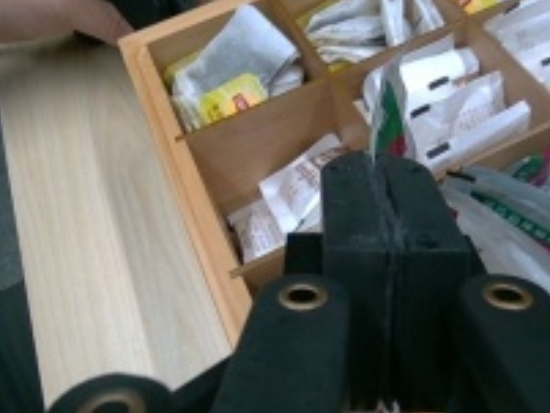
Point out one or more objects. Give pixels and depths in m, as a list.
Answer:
- box wall (154, 94): 0.267 m

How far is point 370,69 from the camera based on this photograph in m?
0.261

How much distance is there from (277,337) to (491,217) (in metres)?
0.156

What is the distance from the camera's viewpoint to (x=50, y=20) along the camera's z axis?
1.123ft

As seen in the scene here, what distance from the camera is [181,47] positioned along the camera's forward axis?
0.297m

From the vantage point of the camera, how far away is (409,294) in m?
0.080

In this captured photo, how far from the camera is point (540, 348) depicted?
62mm

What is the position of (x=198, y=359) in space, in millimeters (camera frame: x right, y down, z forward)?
(-34, 68, 276)

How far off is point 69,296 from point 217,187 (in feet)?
0.313

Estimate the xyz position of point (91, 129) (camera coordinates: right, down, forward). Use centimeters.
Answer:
(-11.1, -4.7, 36.8)

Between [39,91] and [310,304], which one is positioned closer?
[310,304]

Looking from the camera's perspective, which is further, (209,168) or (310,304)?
(209,168)

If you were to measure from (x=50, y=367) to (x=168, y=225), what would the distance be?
86 millimetres

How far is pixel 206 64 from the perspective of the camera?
0.950 feet

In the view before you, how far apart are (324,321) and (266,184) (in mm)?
221

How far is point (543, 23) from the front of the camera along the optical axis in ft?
0.868

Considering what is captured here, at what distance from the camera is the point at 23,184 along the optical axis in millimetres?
354
